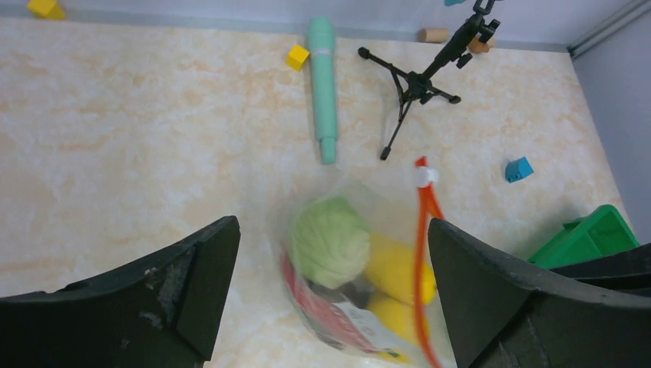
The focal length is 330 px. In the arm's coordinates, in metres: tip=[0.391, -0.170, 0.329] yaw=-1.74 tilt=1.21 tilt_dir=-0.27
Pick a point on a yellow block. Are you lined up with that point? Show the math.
Yellow block: at (299, 54)
Where the gripper would land if lowered straight down: (267, 273)
Offset right in the image ≈ 0.024 m
Offset up in the image ≈ 0.322 m
Image right, in the arm's axes = (cos(yaw), sin(yaw)) = (cos(-1.74), sin(-1.74)) = (-0.168, -0.986)
Image up, in the arm's axes = (-sin(yaw), cos(yaw)) = (0.986, -0.168)
Move = offset right × image right + offset up × image up = 0.024 × (-0.168, -0.986) + 0.322 × (0.986, -0.168) = (0.313, -0.078) m
Goal = tip + move = (0.391, -0.170) + (0.313, -0.078) = (0.704, -0.248) m
Distance to move = √(0.313² + (-0.078)²) = 0.323 m
Lined up (within 0.02 m)? 0.323 ≥ 0.02, so no
